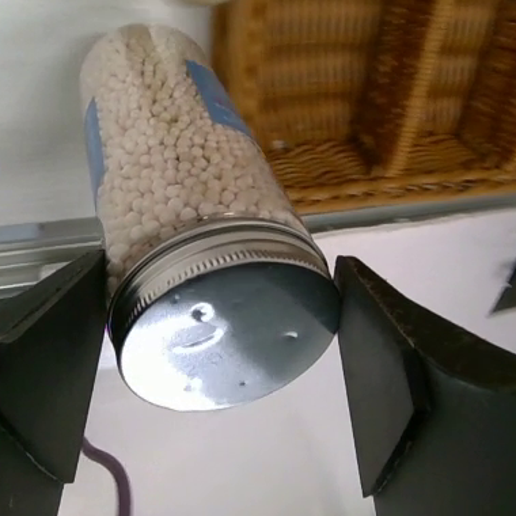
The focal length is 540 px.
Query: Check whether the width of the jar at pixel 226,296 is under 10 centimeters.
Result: yes
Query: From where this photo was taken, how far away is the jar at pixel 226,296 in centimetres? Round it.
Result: I'd say 12 centimeters.
